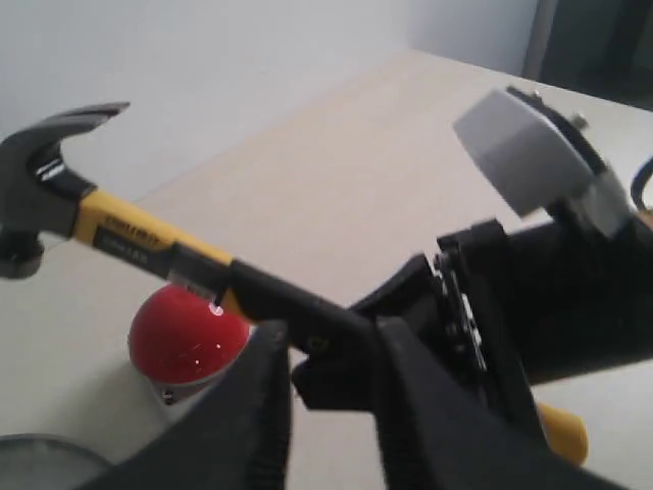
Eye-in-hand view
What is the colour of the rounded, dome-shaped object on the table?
The dome-shaped object is red.
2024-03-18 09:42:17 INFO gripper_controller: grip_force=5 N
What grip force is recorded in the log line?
5 N
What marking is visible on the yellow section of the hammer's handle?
Dark printed lettering
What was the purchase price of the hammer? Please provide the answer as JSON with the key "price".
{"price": "cannot be determined from the photo"}
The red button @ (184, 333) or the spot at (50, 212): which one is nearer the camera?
The spot at (50, 212).
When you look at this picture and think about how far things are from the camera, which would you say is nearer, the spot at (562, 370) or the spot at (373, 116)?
The spot at (562, 370).
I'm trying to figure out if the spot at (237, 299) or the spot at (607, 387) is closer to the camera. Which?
The spot at (237, 299).
